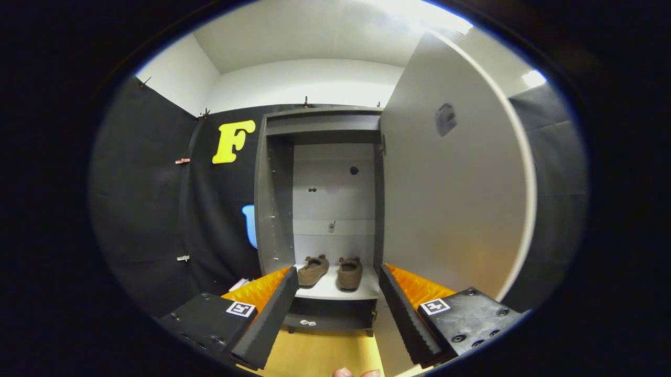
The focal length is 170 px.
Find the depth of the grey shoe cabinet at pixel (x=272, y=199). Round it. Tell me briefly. 51 cm.
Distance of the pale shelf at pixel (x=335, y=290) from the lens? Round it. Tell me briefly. I'd estimate 46 cm.
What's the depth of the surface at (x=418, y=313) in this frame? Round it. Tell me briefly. Its depth is about 6 cm.
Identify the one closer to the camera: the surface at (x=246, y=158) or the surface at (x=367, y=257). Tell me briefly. It's the surface at (x=367, y=257).
